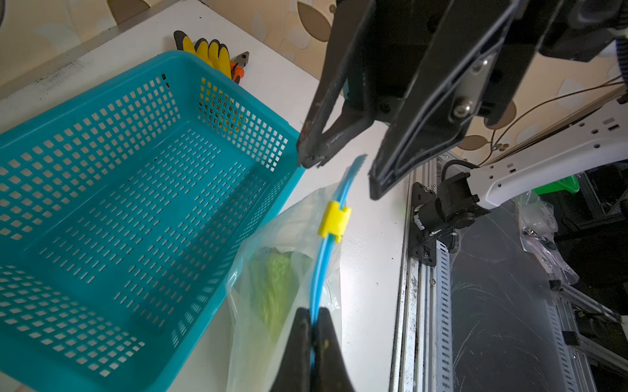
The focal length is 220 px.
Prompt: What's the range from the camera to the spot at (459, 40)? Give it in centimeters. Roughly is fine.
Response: The spot at (459, 40) has a depth from the camera of 9 centimeters.

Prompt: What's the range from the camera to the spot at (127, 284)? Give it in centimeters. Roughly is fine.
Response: The spot at (127, 284) has a depth from the camera of 28 centimeters.

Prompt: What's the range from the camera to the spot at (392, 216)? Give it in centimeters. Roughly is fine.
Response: The spot at (392, 216) has a depth from the camera of 51 centimeters.

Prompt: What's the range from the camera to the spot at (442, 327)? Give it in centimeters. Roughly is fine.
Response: The spot at (442, 327) has a depth from the camera of 44 centimeters.

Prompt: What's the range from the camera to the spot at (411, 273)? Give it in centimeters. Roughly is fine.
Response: The spot at (411, 273) has a depth from the camera of 46 centimeters.

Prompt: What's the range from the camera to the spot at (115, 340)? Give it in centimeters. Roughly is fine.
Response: The spot at (115, 340) has a depth from the camera of 23 centimeters.

